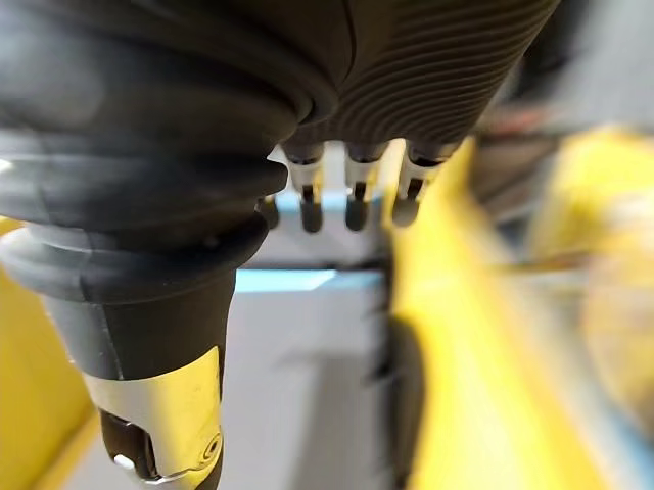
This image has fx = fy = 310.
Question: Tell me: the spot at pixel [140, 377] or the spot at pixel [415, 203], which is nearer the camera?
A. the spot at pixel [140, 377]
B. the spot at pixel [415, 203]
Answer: A

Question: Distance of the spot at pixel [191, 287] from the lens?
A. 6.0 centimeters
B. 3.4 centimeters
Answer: A

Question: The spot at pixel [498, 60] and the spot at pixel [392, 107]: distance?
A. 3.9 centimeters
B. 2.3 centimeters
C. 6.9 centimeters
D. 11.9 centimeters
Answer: B

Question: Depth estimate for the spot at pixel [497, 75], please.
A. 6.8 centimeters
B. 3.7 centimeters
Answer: A

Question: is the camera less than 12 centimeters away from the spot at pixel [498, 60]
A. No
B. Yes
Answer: B

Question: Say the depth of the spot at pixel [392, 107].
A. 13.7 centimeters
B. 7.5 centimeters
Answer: B

